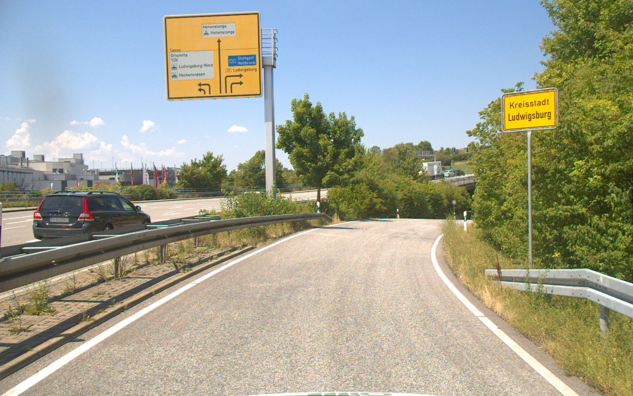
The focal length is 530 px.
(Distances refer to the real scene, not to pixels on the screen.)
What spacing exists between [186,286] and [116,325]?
8.47 feet

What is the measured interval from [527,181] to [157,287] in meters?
6.78

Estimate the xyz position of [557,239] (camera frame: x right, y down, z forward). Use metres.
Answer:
(4.32, 0.77, 9.78)

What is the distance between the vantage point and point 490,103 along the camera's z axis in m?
18.3

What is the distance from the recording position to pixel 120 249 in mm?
7975

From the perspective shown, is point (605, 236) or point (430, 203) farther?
point (430, 203)

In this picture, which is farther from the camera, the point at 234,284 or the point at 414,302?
the point at 234,284

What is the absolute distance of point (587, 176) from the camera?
8.99 metres

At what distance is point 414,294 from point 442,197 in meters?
58.1

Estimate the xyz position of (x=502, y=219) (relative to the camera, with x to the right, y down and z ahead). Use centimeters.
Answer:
(582, 77, 1711)

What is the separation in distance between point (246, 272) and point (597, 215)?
6364mm

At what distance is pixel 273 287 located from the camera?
349 inches

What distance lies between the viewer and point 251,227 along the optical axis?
54.8 feet

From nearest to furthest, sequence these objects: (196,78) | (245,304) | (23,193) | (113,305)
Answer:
(113,305) < (245,304) < (196,78) < (23,193)

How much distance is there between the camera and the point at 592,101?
29.1 feet

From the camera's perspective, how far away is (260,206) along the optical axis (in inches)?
836

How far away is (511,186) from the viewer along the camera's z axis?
37.6 ft

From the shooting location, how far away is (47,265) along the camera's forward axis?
19.8 feet

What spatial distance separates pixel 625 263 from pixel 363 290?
4.04 m

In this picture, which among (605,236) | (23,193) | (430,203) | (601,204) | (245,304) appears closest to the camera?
(245,304)

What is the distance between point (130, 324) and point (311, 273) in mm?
4904

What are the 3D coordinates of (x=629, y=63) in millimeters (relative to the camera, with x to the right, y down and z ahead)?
(4740, -1918, 8194)

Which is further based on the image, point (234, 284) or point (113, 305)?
point (234, 284)
